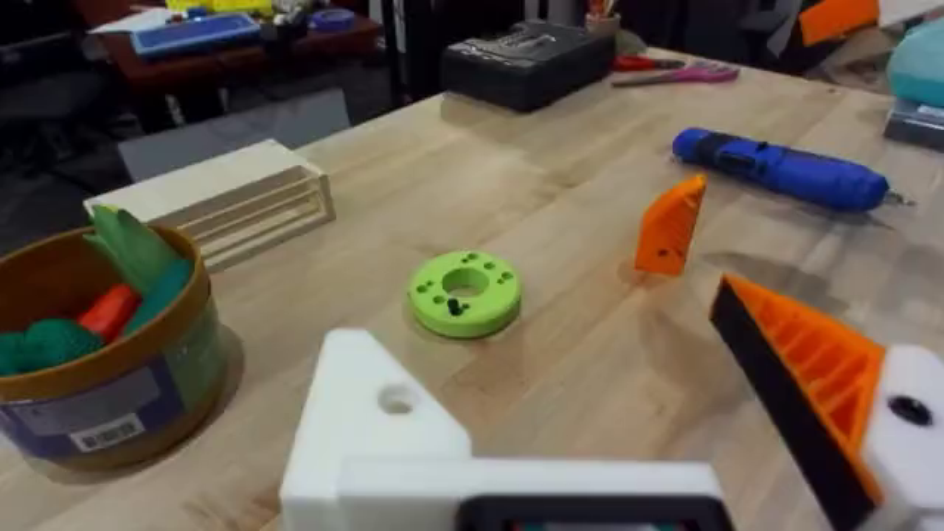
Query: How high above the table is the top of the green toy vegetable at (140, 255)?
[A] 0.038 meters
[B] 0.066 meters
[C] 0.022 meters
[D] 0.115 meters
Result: [D] 0.115 meters
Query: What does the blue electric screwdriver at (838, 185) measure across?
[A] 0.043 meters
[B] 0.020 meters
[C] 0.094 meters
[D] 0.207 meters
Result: [A] 0.043 meters
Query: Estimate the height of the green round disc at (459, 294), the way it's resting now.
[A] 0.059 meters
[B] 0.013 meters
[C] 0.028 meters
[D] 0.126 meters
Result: [C] 0.028 meters
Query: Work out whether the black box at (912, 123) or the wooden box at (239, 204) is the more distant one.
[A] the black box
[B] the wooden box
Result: [A] the black box
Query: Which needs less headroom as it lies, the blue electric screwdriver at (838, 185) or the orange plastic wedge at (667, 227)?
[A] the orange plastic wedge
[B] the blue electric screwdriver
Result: [B] the blue electric screwdriver
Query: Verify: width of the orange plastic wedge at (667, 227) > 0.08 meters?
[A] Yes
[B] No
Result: [B] No
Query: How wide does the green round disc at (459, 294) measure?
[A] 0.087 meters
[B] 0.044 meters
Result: [A] 0.087 meters
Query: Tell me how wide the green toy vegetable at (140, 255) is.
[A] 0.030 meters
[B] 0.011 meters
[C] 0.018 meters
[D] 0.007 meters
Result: [A] 0.030 meters
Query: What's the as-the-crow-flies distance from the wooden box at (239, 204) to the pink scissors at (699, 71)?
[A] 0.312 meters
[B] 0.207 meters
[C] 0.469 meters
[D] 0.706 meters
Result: [D] 0.706 meters
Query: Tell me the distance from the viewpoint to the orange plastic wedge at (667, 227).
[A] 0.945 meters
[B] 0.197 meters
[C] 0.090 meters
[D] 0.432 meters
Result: [D] 0.432 meters
